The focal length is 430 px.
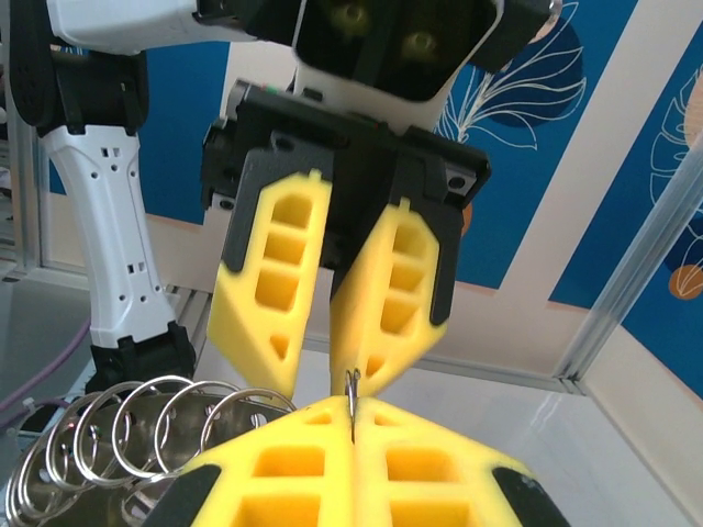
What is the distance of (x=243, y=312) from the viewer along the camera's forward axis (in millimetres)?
108

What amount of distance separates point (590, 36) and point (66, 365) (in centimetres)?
84.0

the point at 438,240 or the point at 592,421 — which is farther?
the point at 592,421

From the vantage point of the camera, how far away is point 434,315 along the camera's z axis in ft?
0.41

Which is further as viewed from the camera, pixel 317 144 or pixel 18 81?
pixel 18 81

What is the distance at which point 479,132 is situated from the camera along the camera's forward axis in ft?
2.18

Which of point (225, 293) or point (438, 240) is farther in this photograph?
point (438, 240)

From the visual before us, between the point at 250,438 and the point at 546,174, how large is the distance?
74.1cm

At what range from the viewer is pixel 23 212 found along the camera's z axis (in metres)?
0.64

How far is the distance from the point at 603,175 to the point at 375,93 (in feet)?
2.35

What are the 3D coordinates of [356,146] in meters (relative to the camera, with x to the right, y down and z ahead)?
(0.002, -0.038, 0.140)

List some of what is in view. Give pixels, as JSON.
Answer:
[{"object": "keyring", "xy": [352, 399]}]

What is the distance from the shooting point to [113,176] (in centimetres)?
37.8

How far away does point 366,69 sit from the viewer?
12.9 centimetres

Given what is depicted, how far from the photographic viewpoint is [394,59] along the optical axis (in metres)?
0.12

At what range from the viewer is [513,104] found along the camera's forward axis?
0.65 m

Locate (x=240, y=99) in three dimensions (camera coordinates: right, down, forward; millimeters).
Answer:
(-35, -53, 139)

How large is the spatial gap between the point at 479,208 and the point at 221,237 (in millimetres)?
432
